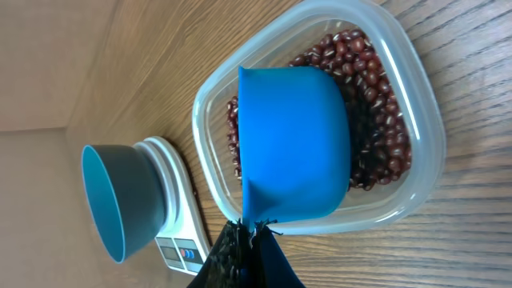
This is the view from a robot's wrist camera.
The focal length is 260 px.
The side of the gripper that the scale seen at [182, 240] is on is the left.
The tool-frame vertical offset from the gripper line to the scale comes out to 21.9 cm down.
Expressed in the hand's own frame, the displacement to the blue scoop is 1.7 cm right, 2.6 cm up and 3.3 cm forward.
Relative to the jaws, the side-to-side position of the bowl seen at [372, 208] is 5.7 cm right.
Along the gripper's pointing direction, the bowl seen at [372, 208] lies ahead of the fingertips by 2.8 cm.
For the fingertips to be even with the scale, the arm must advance 21.5 cm.
